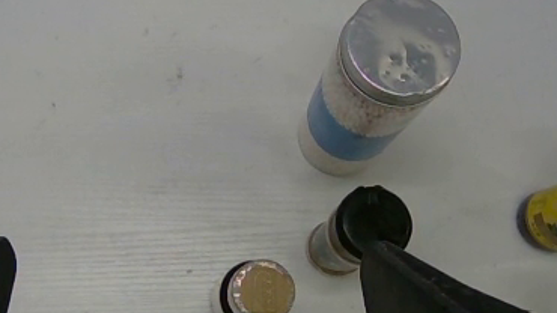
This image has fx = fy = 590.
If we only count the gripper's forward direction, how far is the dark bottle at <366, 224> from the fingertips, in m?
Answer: Approximately 0.098 meters
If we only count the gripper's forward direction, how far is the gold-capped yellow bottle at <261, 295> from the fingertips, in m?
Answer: Approximately 0.042 meters
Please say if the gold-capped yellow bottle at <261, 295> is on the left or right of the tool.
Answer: Right
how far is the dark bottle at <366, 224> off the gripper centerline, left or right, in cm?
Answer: 8.7 centimeters to the right
